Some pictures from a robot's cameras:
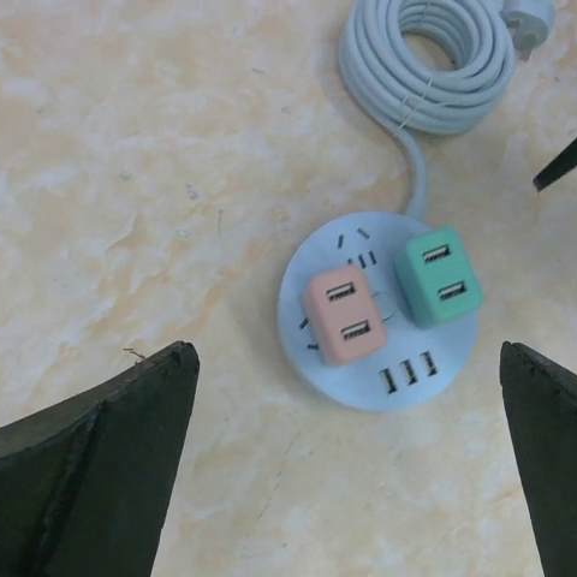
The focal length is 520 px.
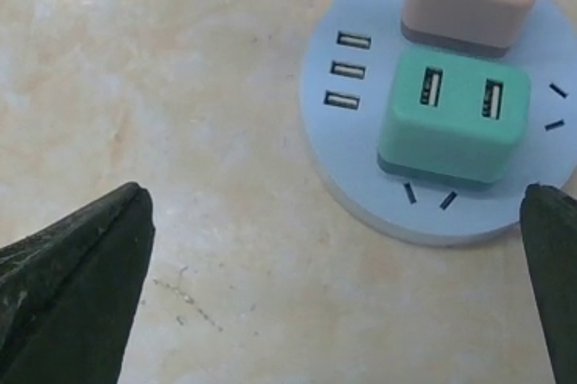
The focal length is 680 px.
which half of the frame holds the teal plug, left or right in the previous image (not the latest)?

right

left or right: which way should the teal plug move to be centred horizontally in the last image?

left

